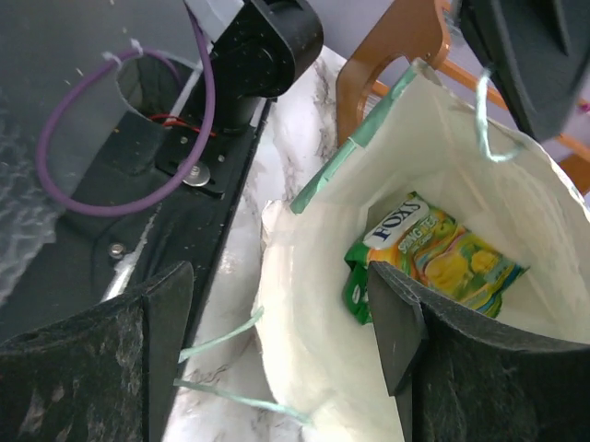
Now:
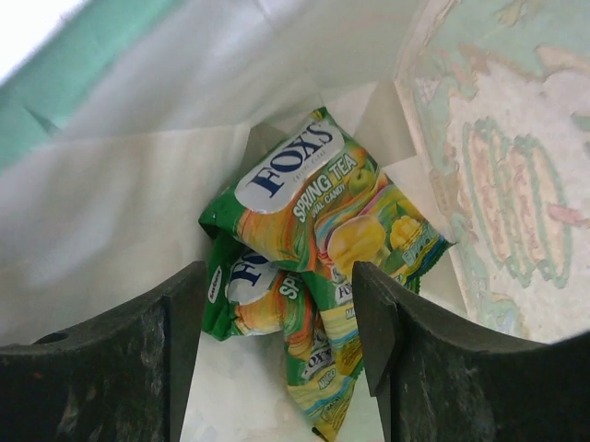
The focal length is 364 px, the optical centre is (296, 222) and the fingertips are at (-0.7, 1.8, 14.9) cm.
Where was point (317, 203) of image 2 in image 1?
[414, 245]
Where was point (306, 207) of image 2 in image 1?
[407, 247]
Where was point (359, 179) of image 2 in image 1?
[442, 229]
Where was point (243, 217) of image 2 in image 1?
[368, 254]
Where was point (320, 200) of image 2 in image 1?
[416, 243]
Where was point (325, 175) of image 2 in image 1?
[418, 228]
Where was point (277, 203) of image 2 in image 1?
[387, 244]
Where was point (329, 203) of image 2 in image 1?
[423, 244]
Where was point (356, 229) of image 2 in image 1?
[445, 261]
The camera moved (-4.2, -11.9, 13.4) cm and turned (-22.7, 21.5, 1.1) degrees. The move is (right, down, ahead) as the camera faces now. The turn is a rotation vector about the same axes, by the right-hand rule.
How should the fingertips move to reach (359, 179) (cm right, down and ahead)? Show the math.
Match in image 1: (442, 229)
Lens distortion: small
Without the rotation = (442, 229) rotated by (22.7, -21.5, -1.1) degrees = (300, 80)
Parallax in y = 80 − 179 = -99 px
Pixels from centre = 80 − 222 = -142 px
Depth = (focal length × move down − pixels from centre × move ahead) ÷ parallax = (364 × (-11.9) − (-142) × 13.4) ÷ (-99) = (-4331.6 − (-1902.8)) ÷ (-99) = -2428.8 ÷ (-99) = 24.5 cm
Right of the camera = (x − centre x) × depth ÷ focal length = (359 − 296) × 24.5 ÷ 364 = 4.2 cm
Down from the camera = (y − centre y) × depth ÷ focal length = (179 − 222) × 24.5 ÷ 364 = -2.9 cm
From the fingertips = (right, down, depth) − fingertips = (4.2, -2.9, 24.5) − (-0.7, 1.8, 14.9) = (4.9, -4.7, 9.6) cm
Between the fingers? no
